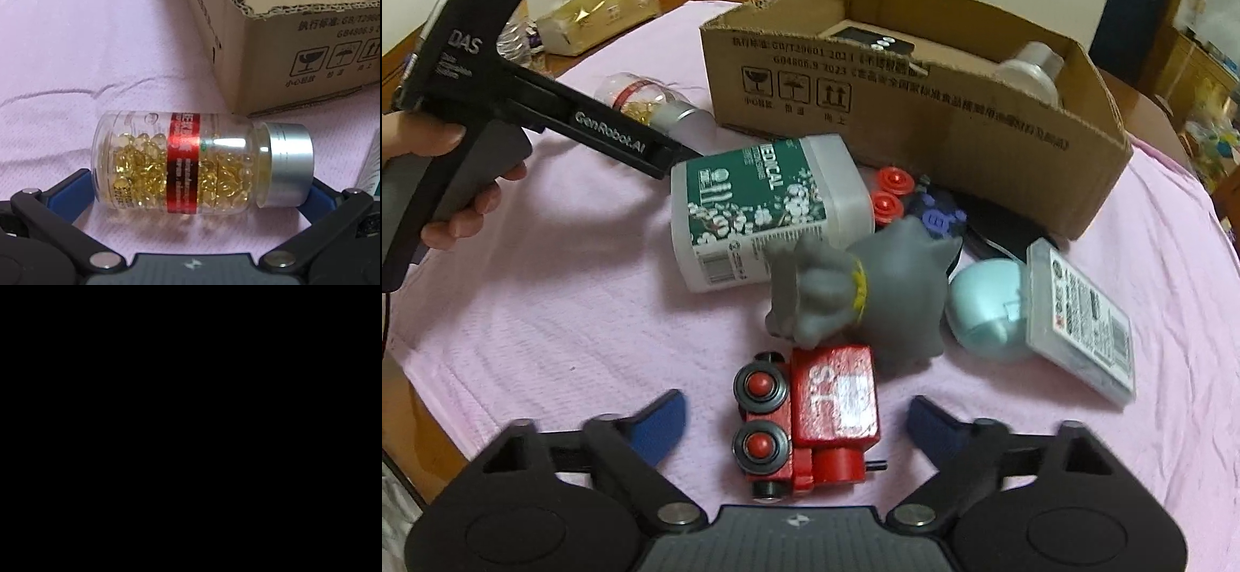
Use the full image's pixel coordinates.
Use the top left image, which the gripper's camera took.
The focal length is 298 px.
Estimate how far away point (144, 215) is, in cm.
13.8
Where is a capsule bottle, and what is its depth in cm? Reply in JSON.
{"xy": [196, 161], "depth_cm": 10.9}
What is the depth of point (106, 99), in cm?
18.1
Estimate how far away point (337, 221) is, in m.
0.074
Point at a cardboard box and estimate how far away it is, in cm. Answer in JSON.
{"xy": [347, 41], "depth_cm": 13.7}
